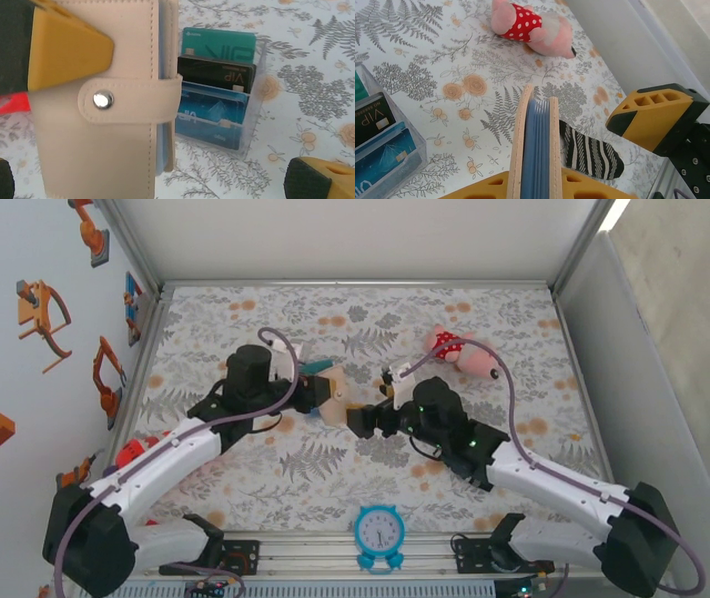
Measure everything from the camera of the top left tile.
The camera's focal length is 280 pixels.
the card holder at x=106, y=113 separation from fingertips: 4.7 cm
